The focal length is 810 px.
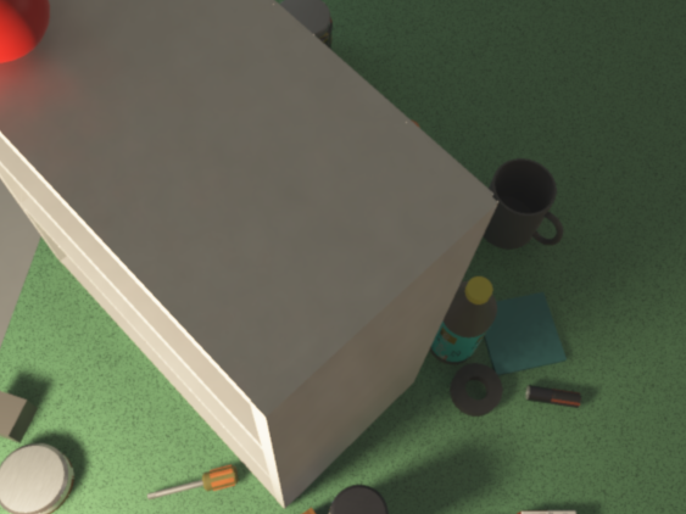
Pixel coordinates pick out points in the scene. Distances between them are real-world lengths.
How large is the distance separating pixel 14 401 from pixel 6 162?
35.5 cm

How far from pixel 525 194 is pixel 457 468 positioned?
0.408 m

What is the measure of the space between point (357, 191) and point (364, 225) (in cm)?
2.9

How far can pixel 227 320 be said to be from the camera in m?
0.557

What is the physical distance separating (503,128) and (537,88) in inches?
3.98

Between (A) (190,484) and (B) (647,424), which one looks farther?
(B) (647,424)

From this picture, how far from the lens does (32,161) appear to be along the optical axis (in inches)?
23.62

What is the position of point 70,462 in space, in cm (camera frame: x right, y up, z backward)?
(-33.7, -25.4, -102.3)

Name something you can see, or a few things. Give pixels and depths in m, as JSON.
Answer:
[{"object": "mug", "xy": [523, 196], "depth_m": 1.185}, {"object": "can", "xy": [33, 481], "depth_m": 0.985}, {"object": "battery", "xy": [553, 396], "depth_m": 1.065}]

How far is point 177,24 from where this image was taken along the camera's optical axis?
0.655 m

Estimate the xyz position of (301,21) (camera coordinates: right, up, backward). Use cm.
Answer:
(-6.1, 34.8, -118.3)

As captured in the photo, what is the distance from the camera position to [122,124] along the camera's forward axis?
616 mm

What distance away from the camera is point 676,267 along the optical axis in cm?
117.0

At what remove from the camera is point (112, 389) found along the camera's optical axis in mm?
1068

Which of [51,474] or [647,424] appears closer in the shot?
[51,474]

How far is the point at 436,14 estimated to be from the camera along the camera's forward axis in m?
1.338

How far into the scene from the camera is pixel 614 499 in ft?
3.395
